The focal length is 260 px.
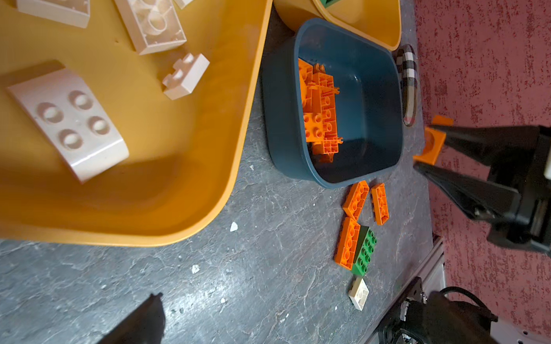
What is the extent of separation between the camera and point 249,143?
0.919 feet

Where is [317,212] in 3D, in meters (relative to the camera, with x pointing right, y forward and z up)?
(0.058, 0.358, -0.051)

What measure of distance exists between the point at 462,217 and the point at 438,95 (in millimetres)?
321

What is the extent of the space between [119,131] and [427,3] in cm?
81.1

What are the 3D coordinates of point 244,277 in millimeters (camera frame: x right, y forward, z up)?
(-30, 276, -99)

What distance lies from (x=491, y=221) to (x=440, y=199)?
0.587 meters

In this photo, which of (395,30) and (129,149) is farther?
(395,30)

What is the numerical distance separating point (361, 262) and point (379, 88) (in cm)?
25.7

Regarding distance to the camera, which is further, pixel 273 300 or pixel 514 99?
pixel 514 99

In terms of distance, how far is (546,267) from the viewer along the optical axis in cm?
58.6

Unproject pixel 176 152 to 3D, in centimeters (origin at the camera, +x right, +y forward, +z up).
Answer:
(-8.1, 22.4, 1.6)

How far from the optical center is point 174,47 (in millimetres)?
212

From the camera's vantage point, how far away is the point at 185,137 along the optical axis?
228 millimetres

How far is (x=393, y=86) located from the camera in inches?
15.61

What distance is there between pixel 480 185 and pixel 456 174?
1.9cm

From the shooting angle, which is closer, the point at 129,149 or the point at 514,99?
the point at 129,149

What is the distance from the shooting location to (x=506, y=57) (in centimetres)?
57.1

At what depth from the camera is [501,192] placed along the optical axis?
20.2cm

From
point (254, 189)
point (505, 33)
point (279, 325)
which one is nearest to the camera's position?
point (254, 189)

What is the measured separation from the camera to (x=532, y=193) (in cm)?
19.4

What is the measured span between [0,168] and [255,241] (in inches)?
7.76

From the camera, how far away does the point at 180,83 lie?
0.198 metres

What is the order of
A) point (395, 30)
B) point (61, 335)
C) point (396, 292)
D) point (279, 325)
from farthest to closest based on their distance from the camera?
1. point (396, 292)
2. point (395, 30)
3. point (279, 325)
4. point (61, 335)
